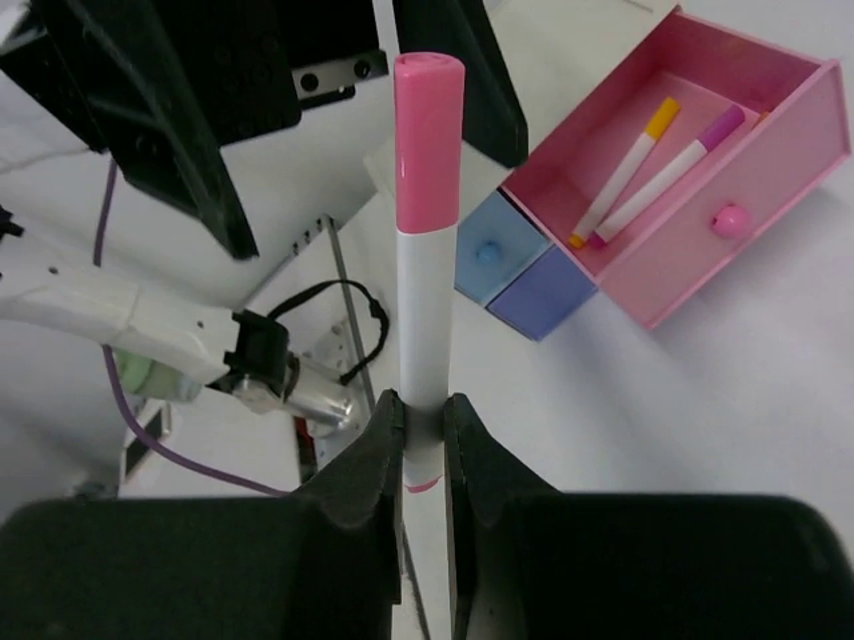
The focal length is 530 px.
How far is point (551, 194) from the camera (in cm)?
41.6
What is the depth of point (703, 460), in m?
0.35
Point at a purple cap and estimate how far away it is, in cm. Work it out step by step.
Pixel: (730, 120)
Edges: (704, 145), (741, 111)
Apparent size = sqrt((741 - 704)**2 + (145 - 111)**2) = 50 px
Real size ~ 3.0 cm
Depth = focal length * real size / apparent size = 530 * 3.0 / 50 = 31.8 cm
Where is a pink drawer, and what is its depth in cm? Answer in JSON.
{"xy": [691, 60], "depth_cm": 34.6}
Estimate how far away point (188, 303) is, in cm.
48.4
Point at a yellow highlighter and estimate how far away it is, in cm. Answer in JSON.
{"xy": [669, 110], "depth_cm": 36.6}
